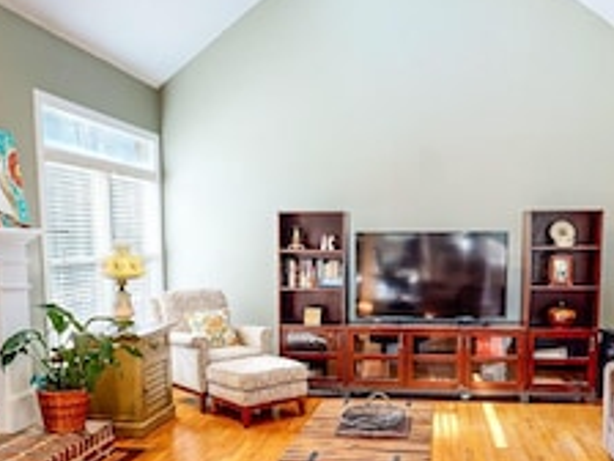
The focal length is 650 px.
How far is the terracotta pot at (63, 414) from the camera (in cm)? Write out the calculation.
Opposite edges: (37, 402), (89, 402)
True size ≈ 30.7 cm
Size in the image = 89 - 37 = 52 px
Depth = focal length × true size / size in the image = 650 × 30.7 / 52 = 383.8 cm
